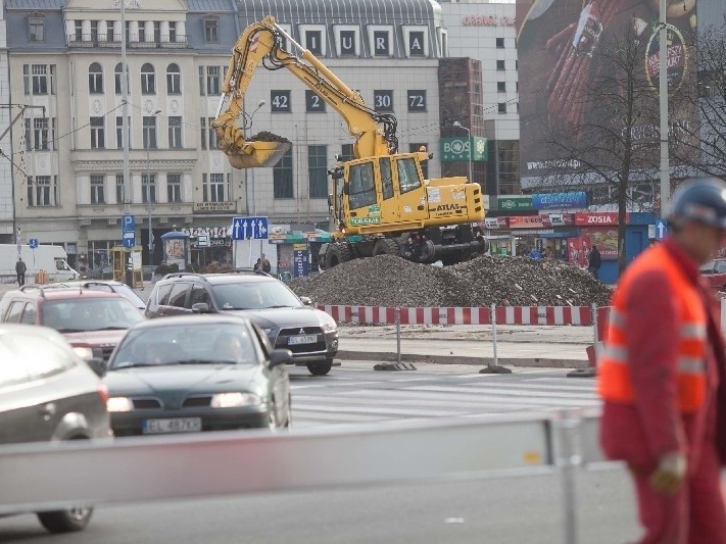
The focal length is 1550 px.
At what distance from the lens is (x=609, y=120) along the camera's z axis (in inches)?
2464

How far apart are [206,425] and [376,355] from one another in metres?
17.4

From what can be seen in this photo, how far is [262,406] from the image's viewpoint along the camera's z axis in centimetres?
1285

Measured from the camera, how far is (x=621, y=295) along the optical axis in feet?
17.9

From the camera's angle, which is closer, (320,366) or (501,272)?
(320,366)

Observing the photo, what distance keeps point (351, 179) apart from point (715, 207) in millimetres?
39066

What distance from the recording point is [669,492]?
5211 mm

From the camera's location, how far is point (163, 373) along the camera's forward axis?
1351 centimetres

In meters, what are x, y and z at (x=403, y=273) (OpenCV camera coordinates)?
(1.11, 0.03, 42.11)

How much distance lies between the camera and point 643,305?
5.28 meters

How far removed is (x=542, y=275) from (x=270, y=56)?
9950mm

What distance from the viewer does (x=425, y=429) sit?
20.1 ft

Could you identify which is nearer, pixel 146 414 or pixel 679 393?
pixel 679 393

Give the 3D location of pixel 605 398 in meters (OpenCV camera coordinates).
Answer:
(0.86, 0.45, 5.51)

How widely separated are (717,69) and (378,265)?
42.1 feet

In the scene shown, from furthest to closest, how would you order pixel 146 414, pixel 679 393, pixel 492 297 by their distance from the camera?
pixel 492 297 → pixel 146 414 → pixel 679 393

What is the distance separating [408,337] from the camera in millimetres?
35396

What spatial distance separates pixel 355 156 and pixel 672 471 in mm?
40691

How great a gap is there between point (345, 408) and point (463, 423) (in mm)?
13569

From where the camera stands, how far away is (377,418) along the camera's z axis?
18124mm

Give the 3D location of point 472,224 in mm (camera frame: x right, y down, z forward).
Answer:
(3273, -1438, 46403)

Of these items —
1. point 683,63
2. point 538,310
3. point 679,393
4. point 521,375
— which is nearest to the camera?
point 679,393
